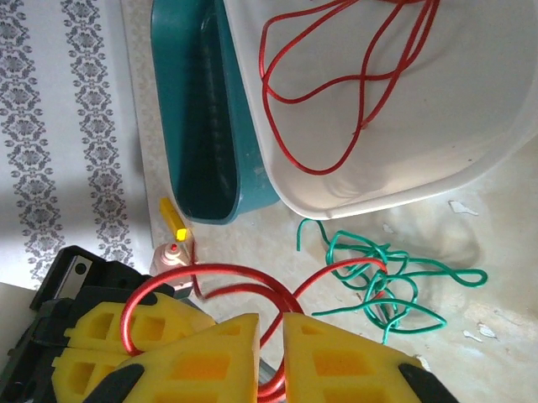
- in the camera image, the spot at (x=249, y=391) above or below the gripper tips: below
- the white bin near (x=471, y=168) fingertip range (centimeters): 9.3
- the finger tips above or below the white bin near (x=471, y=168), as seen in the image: below
